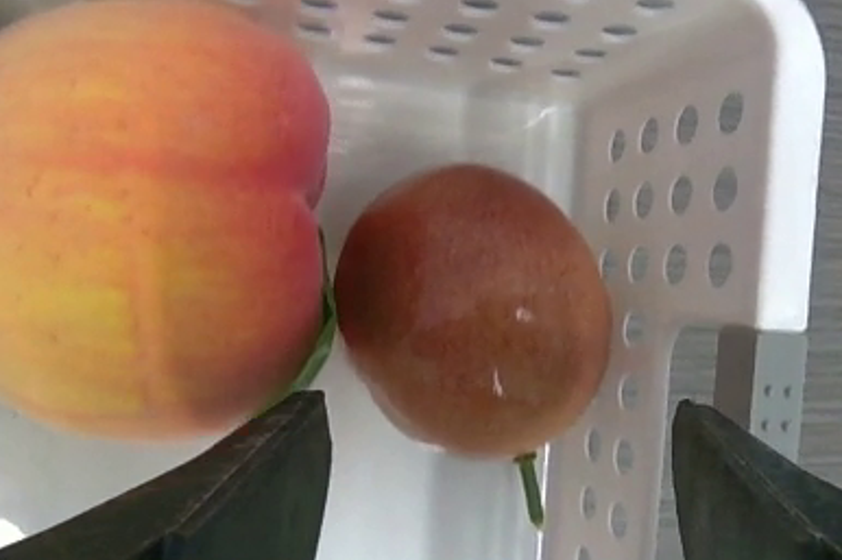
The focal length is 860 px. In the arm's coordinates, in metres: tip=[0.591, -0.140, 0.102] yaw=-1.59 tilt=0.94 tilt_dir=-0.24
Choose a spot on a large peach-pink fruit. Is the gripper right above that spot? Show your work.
Large peach-pink fruit: pixel (114, 247)
Where the gripper would land: (475, 407)
Gap right in the picture: about -0.062 m
Gap up in the picture: about 0.026 m
Picture right, in the arm's axes = (cos(yaw), sin(yaw)) = (cos(-1.59), sin(-1.59)) = (-0.019, -1.000)
Picture up, in the arm's axes = (-sin(yaw), cos(yaw)) = (1.000, -0.019)
Move = gap right * picture right + gap up * picture up = -0.062 * (-0.019, -1.000) + 0.026 * (1.000, -0.019) = (0.027, 0.062) m
New position = tip + move = (0.591, -0.140) + (0.027, 0.062) = (0.618, -0.078) m
Length of the move = sqrt(0.027^2 + 0.062^2) = 0.068 m
Lined up (within 0.02 m)? 0.068 >= 0.02, so no
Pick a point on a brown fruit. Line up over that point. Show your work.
Brown fruit: pixel (474, 308)
Where the gripper would land: (475, 407)
Gap right in the picture: about -0.001 m
Gap up in the picture: about 0.019 m
Picture right, in the arm's axes = (cos(yaw), sin(yaw)) = (cos(-1.59), sin(-1.59)) = (-0.019, -1.000)
Picture up, in the arm's axes = (-sin(yaw), cos(yaw)) = (1.000, -0.019)
Move = gap right * picture right + gap up * picture up = -0.001 * (-0.019, -1.000) + 0.019 * (1.000, -0.019) = (0.019, 0.001) m
New position = tip + move = (0.591, -0.140) + (0.019, 0.001) = (0.610, -0.139) m
Length of the move = sqrt(0.019^2 + 0.001^2) = 0.019 m
Already lined up (within 0.02 m)? 0.019 < 0.02, so yes
